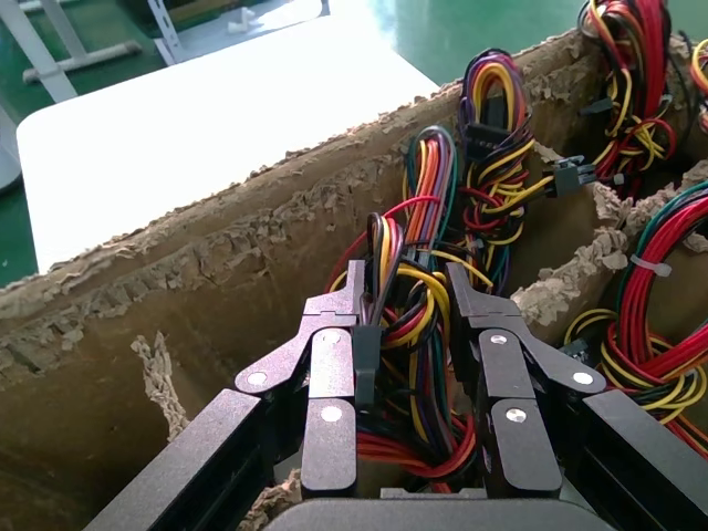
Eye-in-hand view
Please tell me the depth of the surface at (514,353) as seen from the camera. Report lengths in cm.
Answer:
about 10.0 centimetres
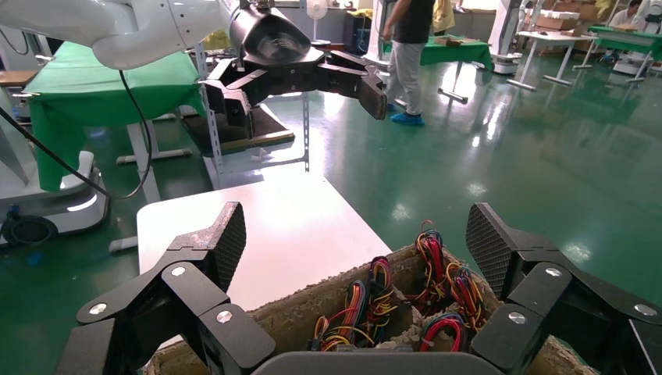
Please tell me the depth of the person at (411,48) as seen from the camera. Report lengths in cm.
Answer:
about 267.4 centimetres
